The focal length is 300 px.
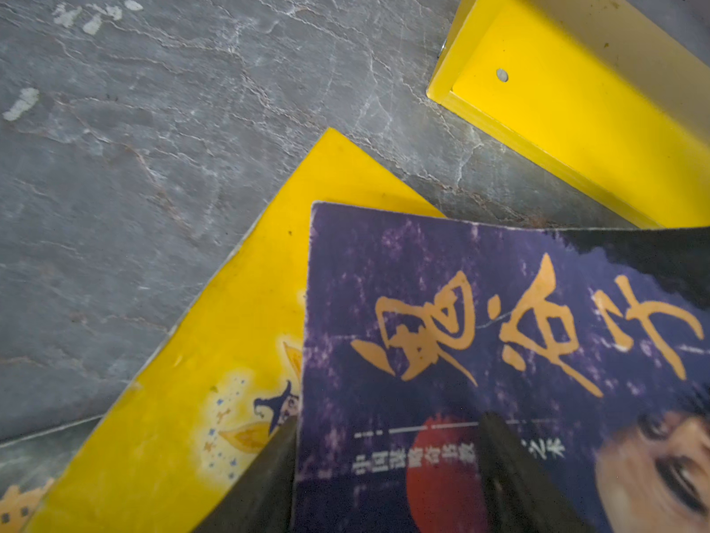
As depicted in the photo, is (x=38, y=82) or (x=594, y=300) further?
(x=38, y=82)

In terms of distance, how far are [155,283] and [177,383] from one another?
0.206 feet

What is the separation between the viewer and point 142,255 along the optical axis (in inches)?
5.69

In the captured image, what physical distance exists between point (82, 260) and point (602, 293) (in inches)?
8.56

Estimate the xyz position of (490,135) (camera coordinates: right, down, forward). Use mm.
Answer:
(95, -85, 198)

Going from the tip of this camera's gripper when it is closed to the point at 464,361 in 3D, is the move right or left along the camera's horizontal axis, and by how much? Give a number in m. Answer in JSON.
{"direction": "right", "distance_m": 0.027}

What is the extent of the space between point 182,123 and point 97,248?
67 millimetres

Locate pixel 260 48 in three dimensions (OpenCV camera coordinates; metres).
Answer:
(-0.053, -0.116, 0.176)

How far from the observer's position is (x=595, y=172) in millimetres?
197

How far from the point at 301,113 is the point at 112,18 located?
0.098 m

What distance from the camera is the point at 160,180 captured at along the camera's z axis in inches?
5.98

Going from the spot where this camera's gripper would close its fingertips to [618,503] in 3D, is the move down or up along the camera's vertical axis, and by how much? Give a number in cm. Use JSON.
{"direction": "down", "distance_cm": 1.9}

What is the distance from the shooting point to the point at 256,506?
6.4cm

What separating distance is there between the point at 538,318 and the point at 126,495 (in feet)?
0.454

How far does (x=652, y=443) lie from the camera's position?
0.304 feet

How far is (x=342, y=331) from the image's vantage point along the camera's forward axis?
96mm

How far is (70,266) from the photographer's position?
0.139m

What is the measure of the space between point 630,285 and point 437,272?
0.086m

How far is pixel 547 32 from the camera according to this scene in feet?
0.700

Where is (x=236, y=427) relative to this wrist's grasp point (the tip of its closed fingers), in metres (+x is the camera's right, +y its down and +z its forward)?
(-0.046, -0.003, 0.005)

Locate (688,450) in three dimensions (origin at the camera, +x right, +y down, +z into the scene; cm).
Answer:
(11.6, 6.0, 9.2)

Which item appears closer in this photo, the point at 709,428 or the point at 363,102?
the point at 709,428

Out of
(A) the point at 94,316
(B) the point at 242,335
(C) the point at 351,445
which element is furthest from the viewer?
(A) the point at 94,316

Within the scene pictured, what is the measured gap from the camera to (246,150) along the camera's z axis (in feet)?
0.534

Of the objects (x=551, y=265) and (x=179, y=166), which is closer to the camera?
(x=551, y=265)

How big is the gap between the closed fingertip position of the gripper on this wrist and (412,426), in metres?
0.013

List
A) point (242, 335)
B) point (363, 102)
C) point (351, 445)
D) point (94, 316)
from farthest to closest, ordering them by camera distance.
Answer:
point (363, 102)
point (94, 316)
point (242, 335)
point (351, 445)
